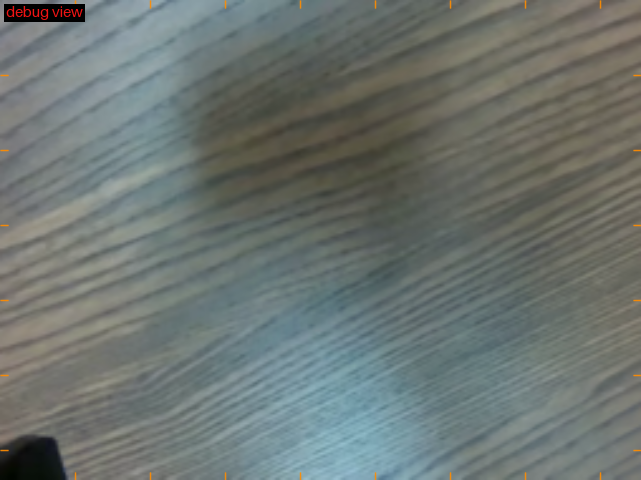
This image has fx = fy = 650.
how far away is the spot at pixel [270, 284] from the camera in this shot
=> Its depth is about 25.0 centimetres.
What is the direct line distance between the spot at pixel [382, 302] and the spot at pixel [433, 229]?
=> About 3.6 centimetres apart.
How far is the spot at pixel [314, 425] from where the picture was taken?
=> Its depth is about 27.1 centimetres.
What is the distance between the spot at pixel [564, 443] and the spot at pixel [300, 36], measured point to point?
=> The distance is about 20.7 centimetres.
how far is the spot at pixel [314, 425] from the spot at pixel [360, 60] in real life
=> About 14.9 centimetres apart.
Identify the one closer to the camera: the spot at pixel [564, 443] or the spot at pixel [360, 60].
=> I'd say the spot at pixel [360, 60].
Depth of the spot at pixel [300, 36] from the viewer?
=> 22.2 centimetres.
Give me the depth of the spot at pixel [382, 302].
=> 25.5 centimetres.
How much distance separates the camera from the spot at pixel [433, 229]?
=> Estimated at 24.6 centimetres.
